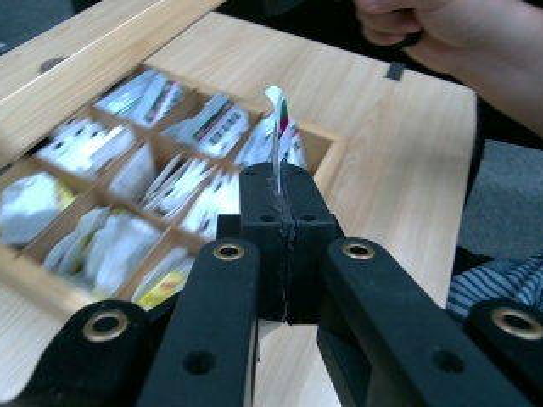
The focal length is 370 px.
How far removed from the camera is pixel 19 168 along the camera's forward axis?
27.0 cm

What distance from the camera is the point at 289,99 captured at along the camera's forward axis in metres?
0.469

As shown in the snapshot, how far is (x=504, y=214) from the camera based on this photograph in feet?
4.107

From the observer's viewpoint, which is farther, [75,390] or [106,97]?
[106,97]

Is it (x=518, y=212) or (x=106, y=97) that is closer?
(x=106, y=97)

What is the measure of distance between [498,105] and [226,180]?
0.838 feet

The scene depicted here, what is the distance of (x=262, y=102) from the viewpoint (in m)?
0.459

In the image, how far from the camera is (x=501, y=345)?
57 mm

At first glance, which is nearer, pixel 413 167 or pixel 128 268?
pixel 128 268

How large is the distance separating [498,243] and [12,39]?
7.071 ft

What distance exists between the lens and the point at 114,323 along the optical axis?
61mm

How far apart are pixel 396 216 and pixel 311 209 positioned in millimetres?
297

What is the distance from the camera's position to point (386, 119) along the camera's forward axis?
1.514 ft

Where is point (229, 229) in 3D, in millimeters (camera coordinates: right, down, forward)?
(-11, 7, 100)

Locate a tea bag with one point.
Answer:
(277,119)

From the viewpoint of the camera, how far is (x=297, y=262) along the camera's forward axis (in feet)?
0.287

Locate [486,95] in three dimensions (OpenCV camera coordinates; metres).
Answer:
(0.190, -0.096, 0.339)
